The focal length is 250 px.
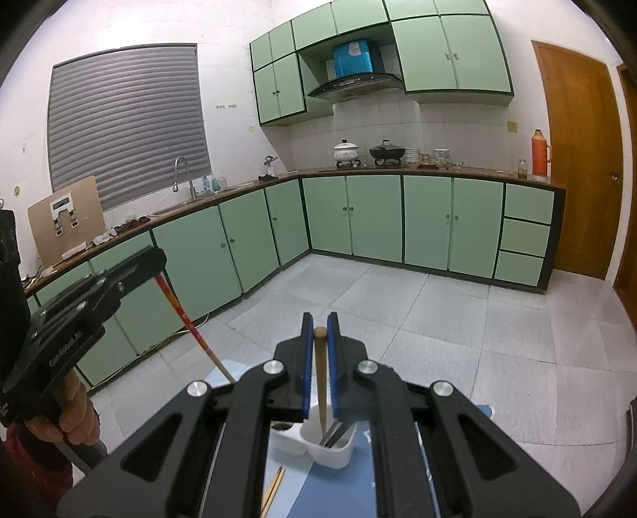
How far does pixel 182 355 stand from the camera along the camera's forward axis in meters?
1.28

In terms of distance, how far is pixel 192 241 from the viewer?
4.621 ft

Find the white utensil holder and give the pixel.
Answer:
(333, 448)

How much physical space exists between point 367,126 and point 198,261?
189.2 centimetres

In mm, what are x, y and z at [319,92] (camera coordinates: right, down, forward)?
(-3, -1420, 1712)

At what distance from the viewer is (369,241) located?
1.99m

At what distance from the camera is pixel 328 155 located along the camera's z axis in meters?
2.44

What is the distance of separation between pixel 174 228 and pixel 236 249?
0.49 metres

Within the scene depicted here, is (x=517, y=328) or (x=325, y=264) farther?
(x=325, y=264)

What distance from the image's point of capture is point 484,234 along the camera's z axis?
1375 millimetres

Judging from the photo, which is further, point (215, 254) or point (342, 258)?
point (342, 258)

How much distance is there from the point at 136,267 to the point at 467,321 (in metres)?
1.52

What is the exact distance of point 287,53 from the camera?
1662 mm

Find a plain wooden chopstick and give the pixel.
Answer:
(321, 383)

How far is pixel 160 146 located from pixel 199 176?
470mm

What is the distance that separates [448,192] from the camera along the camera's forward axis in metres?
1.43

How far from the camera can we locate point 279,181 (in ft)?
6.39

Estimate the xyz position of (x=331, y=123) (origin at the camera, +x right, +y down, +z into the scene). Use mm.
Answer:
(121, -1431, 2258)

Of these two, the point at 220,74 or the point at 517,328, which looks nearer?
the point at 517,328
